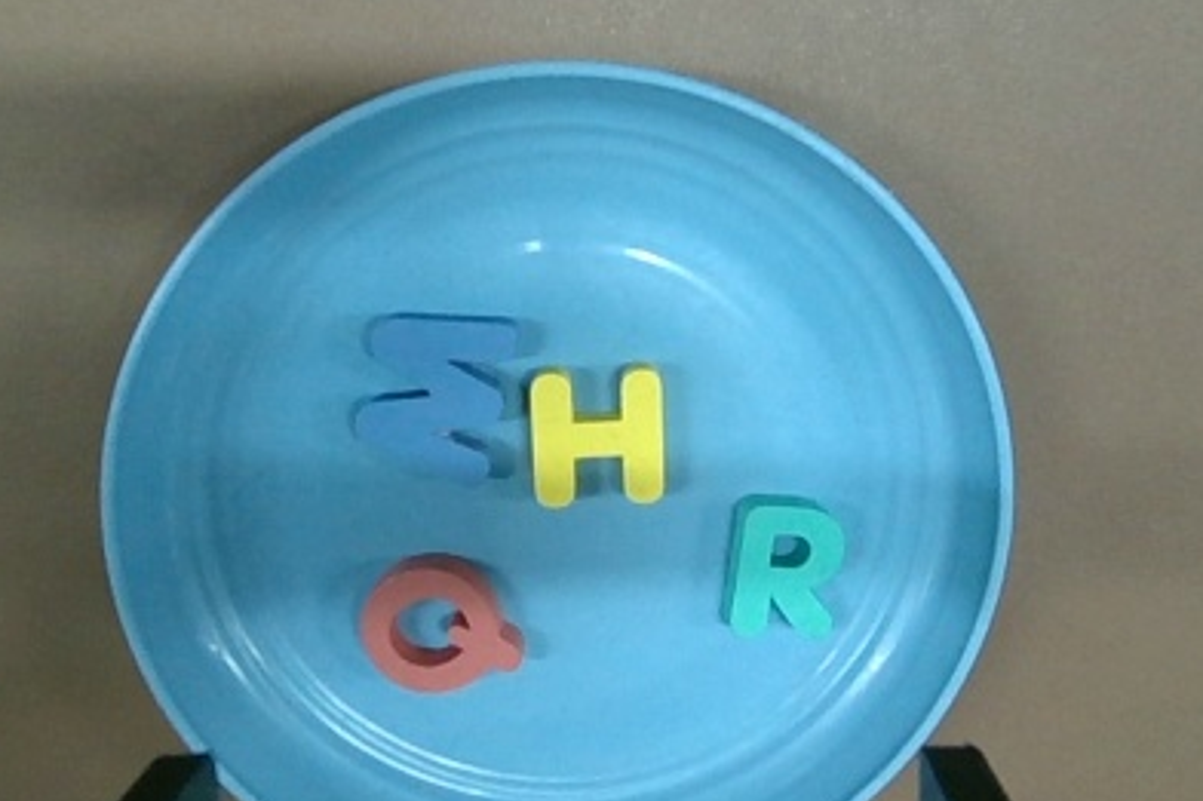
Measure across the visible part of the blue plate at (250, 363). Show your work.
True size ≈ 19.6 cm
Opposite edges: (102, 491), (1011, 491)
Size in pixels = 1011 - 102 = 909 px
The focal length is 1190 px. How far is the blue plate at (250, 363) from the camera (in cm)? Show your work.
Distance = focal length * true size / size in pixels = 1190 * 19.6 / 909 = 25.7 cm
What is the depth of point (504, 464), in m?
0.274
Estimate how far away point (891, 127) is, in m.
0.270
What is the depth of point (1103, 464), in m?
0.291
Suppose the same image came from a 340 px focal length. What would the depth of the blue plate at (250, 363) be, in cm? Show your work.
Distance = focal length * true size / size in pixels = 340 * 19.6 / 909 = 7.3 cm
